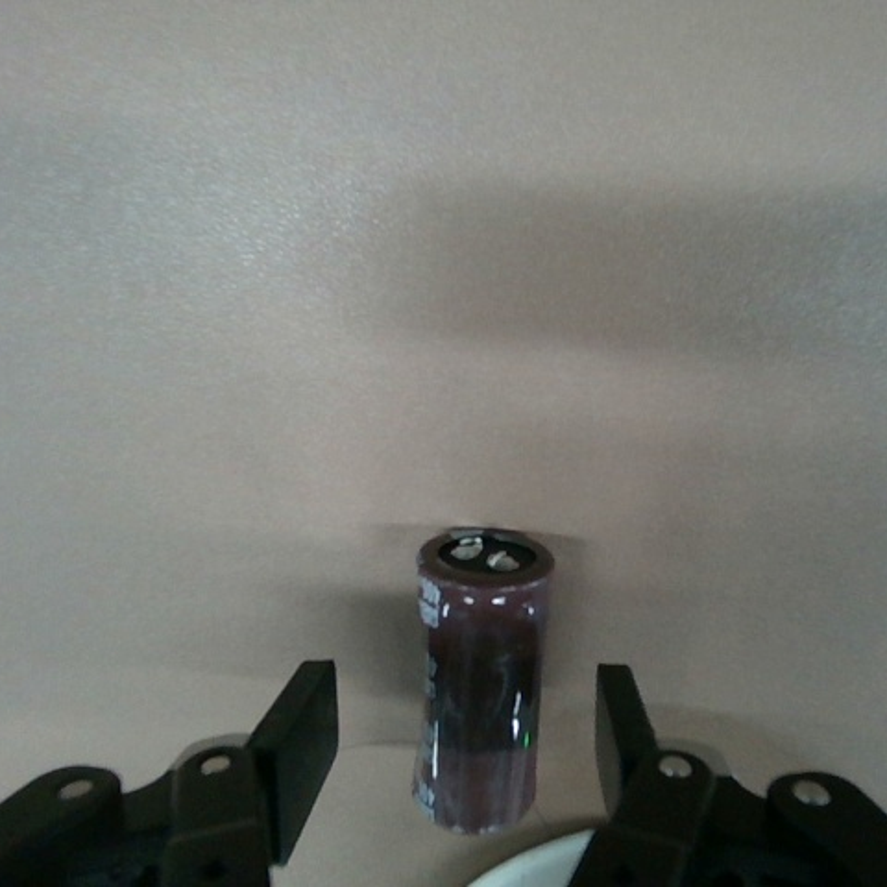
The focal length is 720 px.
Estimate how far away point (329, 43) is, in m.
0.141
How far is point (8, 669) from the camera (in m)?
0.182
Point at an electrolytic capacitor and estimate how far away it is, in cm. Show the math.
Pixel: (485, 577)
Edge pixels: (481, 832), (486, 529)
Apparent span = sqrt((486 - 481)^2 + (832 - 529)^2) = 303 px
Actual span ≈ 6.6 cm
Distance = focal length * actual span / apparent span = 720 * 6.6 / 303 = 15.7 cm
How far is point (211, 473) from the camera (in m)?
0.166
